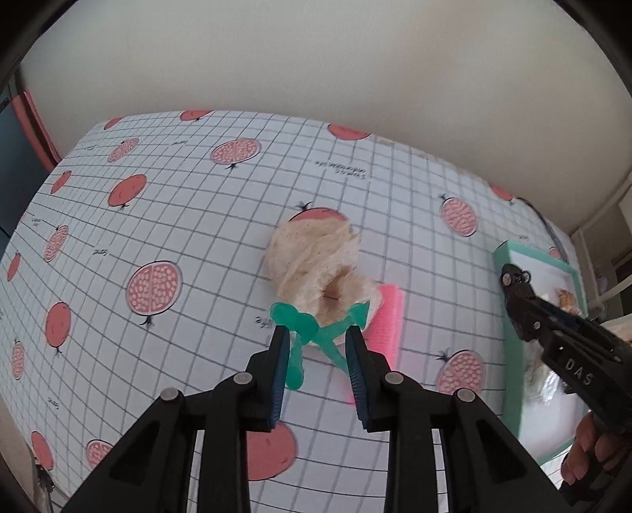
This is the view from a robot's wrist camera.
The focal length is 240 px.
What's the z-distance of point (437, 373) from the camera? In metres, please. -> 0.194 m
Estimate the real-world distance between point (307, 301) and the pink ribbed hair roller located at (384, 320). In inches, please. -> 2.6 in
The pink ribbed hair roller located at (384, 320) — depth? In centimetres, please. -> 18.7 cm
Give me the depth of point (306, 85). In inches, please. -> 13.9 in
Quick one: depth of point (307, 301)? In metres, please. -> 0.174 m
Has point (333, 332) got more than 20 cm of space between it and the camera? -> nope
